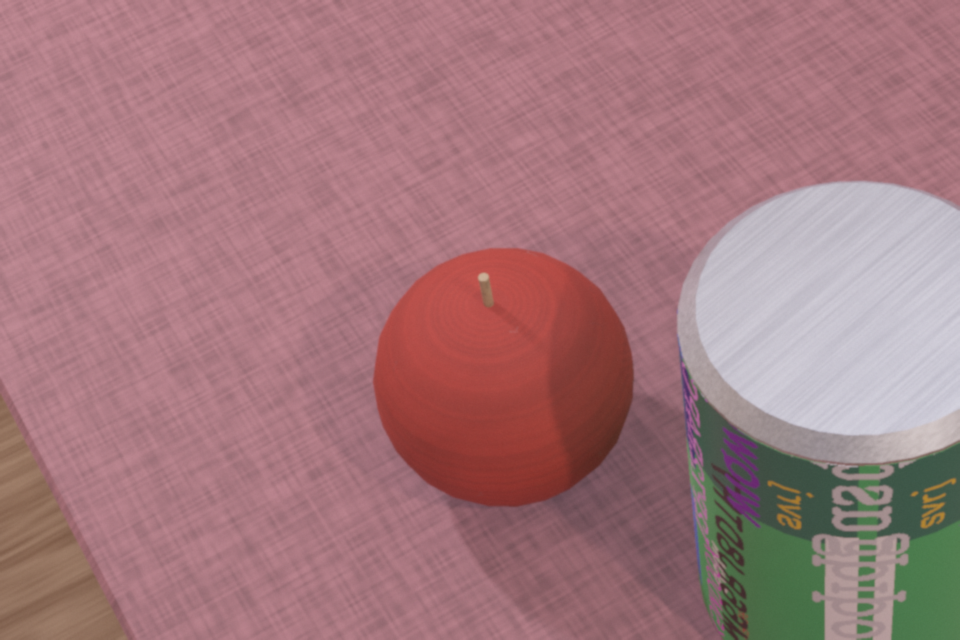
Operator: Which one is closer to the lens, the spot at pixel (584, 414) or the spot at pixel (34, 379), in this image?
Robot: The spot at pixel (584, 414).
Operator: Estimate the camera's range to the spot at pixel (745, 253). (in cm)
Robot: That's 44 centimeters.
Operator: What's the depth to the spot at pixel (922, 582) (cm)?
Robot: Somewhere near 45 centimeters.
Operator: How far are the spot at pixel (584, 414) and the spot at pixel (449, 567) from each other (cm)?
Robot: roughly 6 centimeters
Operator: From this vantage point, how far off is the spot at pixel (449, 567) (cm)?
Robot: It's roughly 53 centimeters from the lens.
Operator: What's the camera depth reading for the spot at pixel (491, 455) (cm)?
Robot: Roughly 50 centimeters.
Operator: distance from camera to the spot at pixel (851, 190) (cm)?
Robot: It's roughly 45 centimeters from the lens.
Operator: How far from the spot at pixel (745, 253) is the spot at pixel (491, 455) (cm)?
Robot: 9 centimeters
